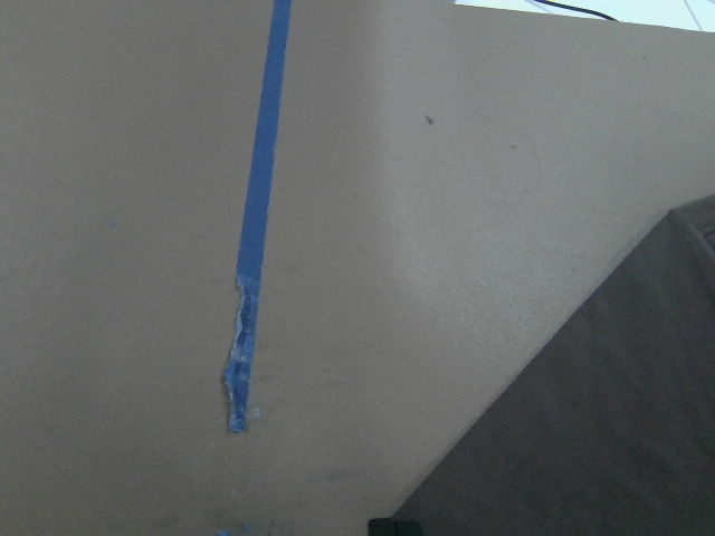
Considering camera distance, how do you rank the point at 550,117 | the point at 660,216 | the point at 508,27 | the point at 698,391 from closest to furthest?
1. the point at 698,391
2. the point at 660,216
3. the point at 550,117
4. the point at 508,27

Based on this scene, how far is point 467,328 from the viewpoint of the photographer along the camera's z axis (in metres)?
0.203

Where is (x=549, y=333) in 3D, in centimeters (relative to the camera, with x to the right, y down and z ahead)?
(7.6, 2.5, 20.6)

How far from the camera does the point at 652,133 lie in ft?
0.899

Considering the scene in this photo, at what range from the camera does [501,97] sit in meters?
0.276

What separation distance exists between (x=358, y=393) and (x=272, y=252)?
0.067m

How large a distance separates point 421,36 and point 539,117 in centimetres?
8.3

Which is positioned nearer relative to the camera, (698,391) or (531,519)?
(531,519)

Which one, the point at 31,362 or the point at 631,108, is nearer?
the point at 31,362

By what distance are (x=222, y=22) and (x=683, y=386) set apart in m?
0.281

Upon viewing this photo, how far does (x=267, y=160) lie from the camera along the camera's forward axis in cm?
23.7

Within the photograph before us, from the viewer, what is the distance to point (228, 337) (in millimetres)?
191

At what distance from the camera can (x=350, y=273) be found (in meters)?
0.211

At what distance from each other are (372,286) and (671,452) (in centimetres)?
12.4

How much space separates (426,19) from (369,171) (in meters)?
0.125

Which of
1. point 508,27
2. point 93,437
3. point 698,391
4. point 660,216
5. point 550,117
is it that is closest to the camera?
point 93,437

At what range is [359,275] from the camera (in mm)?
210

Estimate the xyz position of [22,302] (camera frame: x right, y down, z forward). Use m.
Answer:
(-0.123, 0.011, 0.190)

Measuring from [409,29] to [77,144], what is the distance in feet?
0.612

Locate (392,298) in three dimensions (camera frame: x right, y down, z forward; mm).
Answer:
(14, 11, 207)

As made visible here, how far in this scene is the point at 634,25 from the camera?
1.064ft

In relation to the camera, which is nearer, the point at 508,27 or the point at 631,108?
the point at 631,108

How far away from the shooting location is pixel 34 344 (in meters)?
0.183
